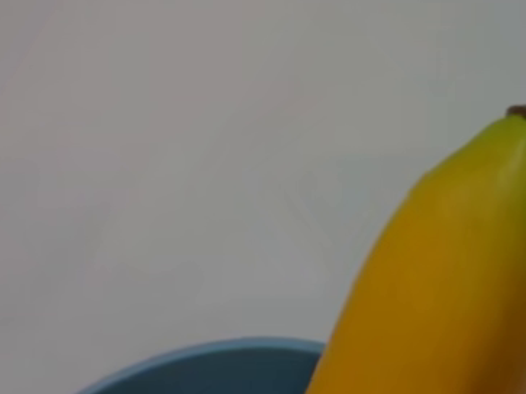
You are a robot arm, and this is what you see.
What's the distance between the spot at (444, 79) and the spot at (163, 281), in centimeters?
Roughly 14.8cm
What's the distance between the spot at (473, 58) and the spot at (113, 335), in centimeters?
Roughly 19.1cm
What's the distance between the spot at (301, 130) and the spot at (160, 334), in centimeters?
Roughly 10.9cm
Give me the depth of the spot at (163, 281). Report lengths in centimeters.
Roughly 34.2cm
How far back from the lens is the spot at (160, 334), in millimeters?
Roughly 325mm
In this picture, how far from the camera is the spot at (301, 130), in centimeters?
Roughly 37.9cm
